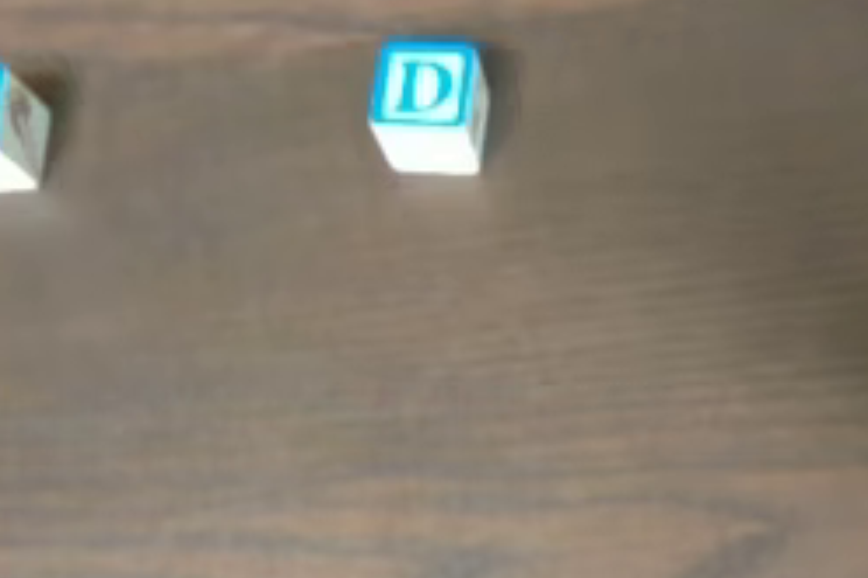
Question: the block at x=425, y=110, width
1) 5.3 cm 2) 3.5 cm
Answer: 2) 3.5 cm

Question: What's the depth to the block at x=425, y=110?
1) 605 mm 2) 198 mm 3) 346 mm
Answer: 3) 346 mm

